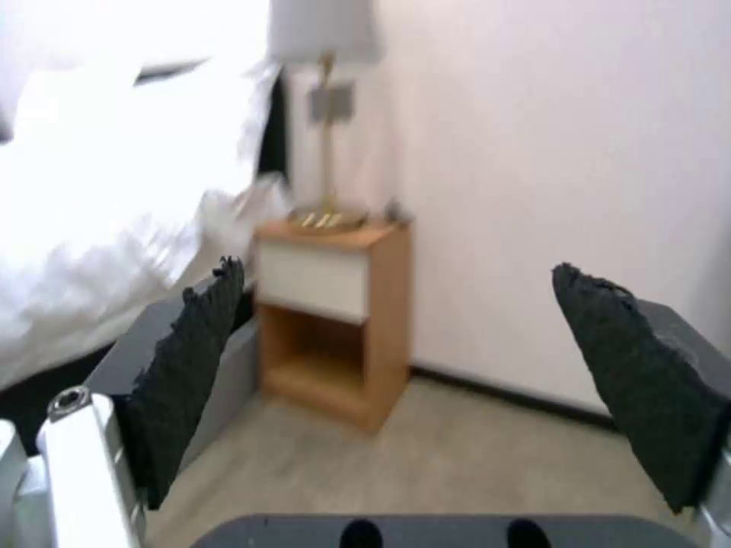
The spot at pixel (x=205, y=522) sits 0.838 m from the camera.
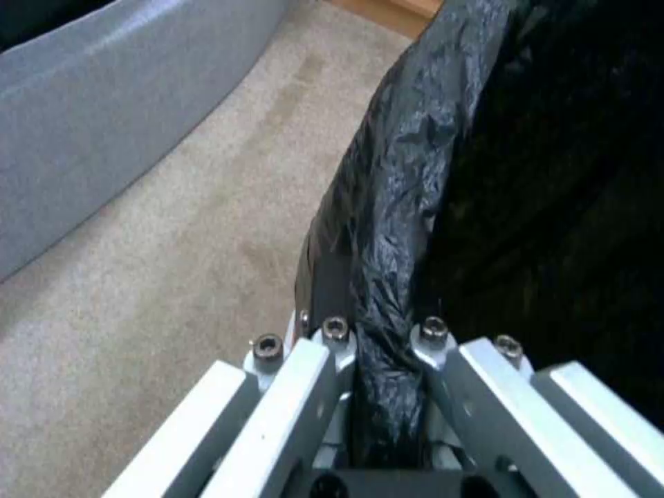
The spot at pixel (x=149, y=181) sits 0.547 m from the camera.
